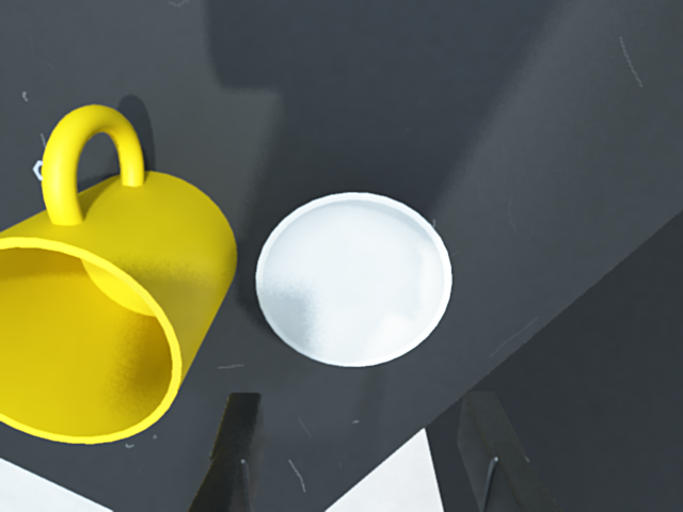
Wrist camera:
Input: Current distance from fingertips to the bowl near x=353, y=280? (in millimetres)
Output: I'd put it at 117 millimetres.
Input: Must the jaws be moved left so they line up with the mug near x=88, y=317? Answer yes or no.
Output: Yes.
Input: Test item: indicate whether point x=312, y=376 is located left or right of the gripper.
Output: From what I can see, left.
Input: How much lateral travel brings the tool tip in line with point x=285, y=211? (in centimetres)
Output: Close to 3.4 centimetres to the left.
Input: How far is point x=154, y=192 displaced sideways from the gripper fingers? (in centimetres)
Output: 9.0 centimetres to the left or so.
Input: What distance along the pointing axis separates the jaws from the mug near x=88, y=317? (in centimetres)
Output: 9.7 centimetres.
